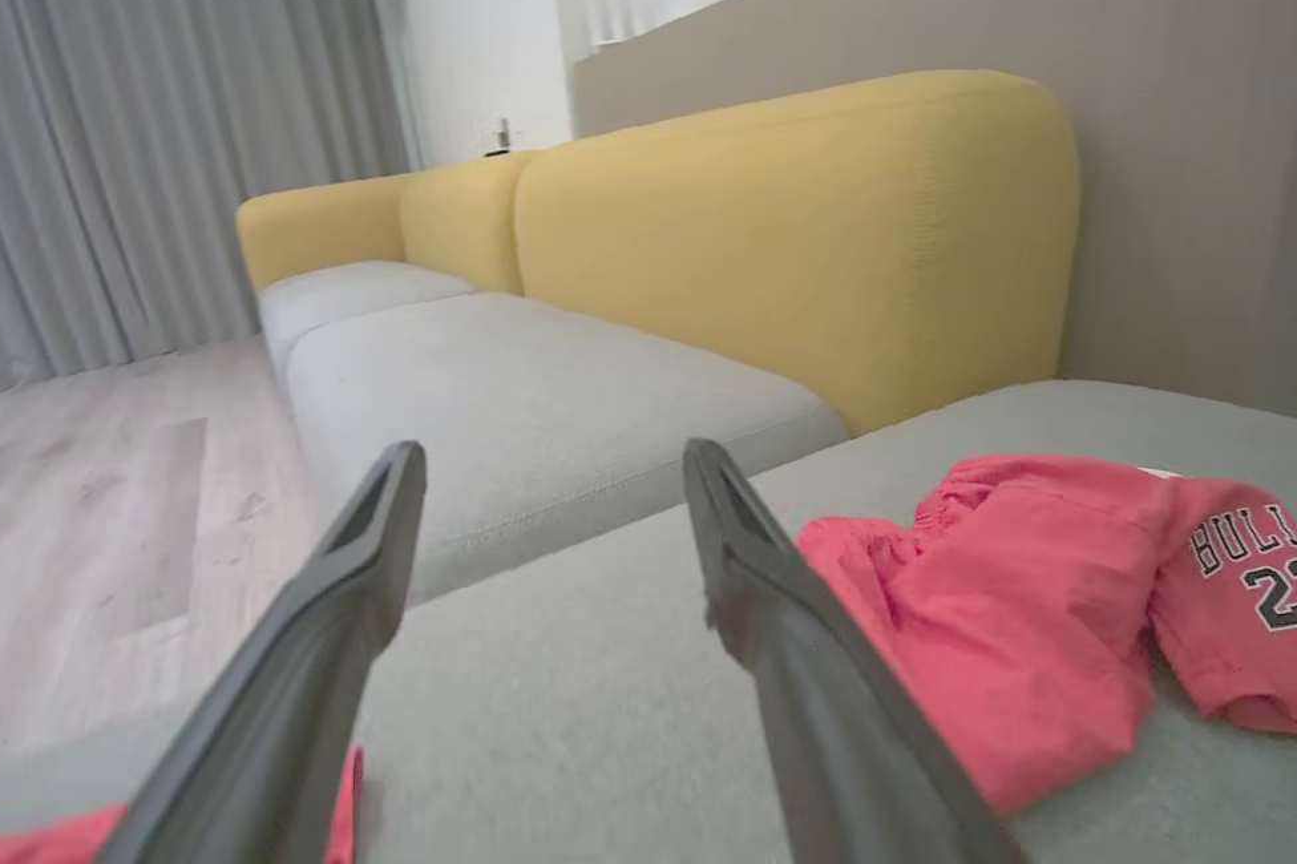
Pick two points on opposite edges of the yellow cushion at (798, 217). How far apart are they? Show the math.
Real size ≈ 42.8 cm
Edge pixels: (776, 100), (836, 409)
Size in the image = √((836 − 776)² + (409 − 100)²) = 315 px
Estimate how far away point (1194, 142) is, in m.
0.677
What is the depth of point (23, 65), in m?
2.699
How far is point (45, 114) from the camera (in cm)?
278.6
